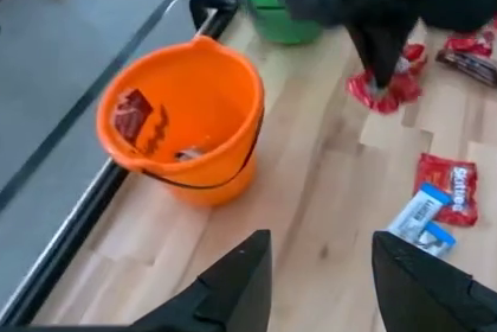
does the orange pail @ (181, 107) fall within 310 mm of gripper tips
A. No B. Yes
A.
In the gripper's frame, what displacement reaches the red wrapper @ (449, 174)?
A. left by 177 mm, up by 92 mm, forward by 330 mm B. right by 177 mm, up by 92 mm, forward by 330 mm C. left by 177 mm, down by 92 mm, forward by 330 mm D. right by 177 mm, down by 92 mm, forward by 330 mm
D.
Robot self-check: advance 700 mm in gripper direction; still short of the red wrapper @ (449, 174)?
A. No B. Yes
A.
